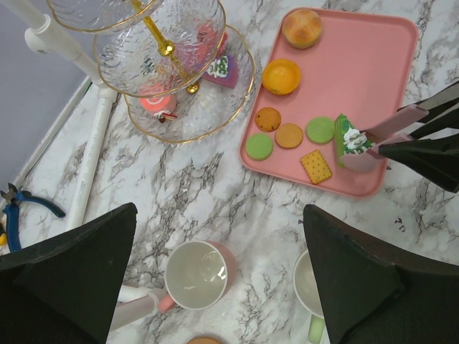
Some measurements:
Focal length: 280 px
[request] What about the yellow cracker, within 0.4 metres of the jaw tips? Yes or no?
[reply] yes
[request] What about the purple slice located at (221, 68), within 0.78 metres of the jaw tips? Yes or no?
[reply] yes
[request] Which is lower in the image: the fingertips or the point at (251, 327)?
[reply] the point at (251, 327)
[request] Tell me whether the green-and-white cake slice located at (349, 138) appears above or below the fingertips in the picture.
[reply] above
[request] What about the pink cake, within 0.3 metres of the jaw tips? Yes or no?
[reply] no
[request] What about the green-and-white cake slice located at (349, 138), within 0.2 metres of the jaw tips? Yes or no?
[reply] no
